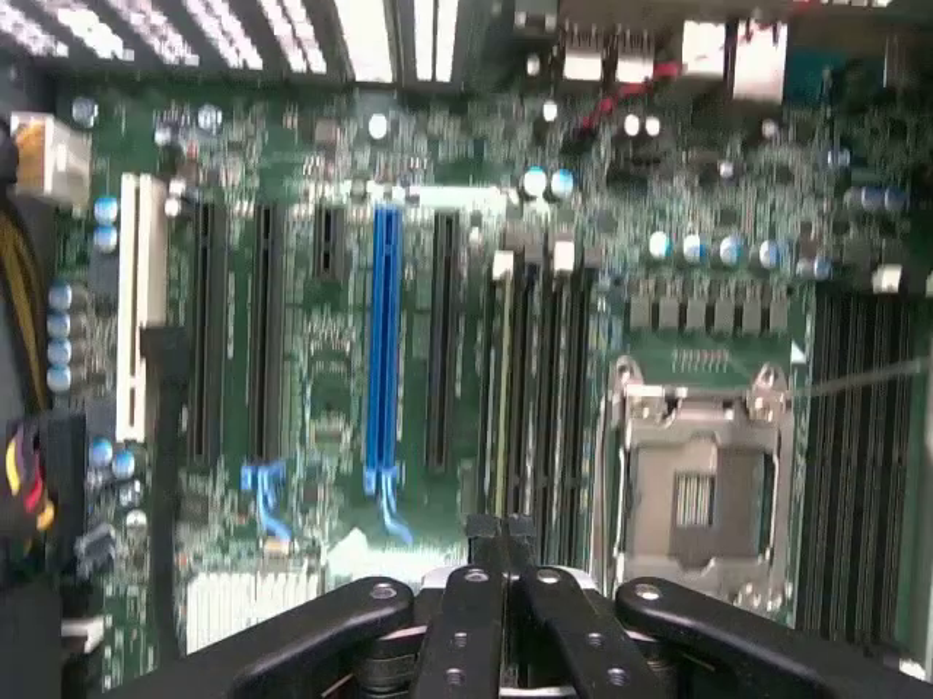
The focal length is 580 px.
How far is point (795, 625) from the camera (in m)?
0.218
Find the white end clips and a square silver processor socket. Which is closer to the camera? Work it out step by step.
White end clips: at (503, 265), depth ≈ 19.1 cm
Square silver processor socket: at (696, 488), depth ≈ 21.2 cm
Depths: 19.1 < 21.2
Answer: white end clips
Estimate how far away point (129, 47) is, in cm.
17.7
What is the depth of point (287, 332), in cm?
20.4
